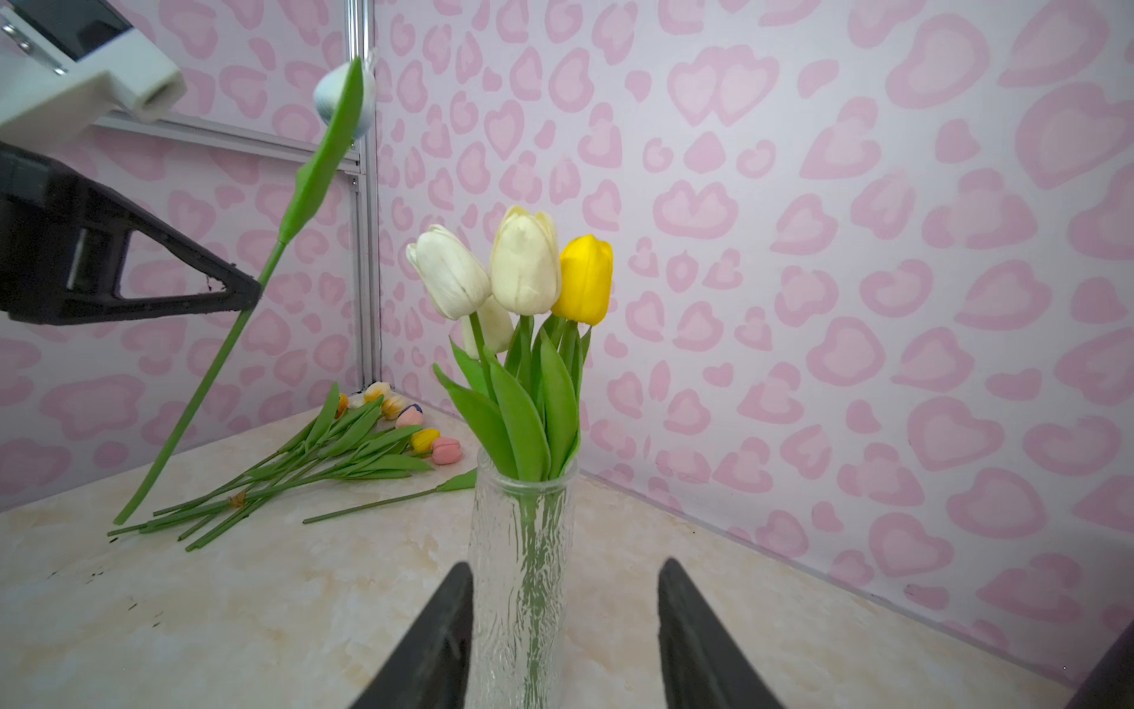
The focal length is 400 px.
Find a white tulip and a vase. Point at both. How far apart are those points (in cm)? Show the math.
White tulip: at (455, 276), depth ≈ 19.5 cm
Vase: at (521, 513), depth ≈ 23.4 cm
Gap across the image ≈ 12.6 cm
Depth gap = 23.4 - 19.5 = 3.9 cm
Straight-line distance = sqrt(gap across the image^2 + depth gap^2) = sqrt(12.6^2 + 3.9^2) = 13.2 cm
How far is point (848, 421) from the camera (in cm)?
45.2
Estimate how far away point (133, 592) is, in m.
0.350
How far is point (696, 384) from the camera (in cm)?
52.8
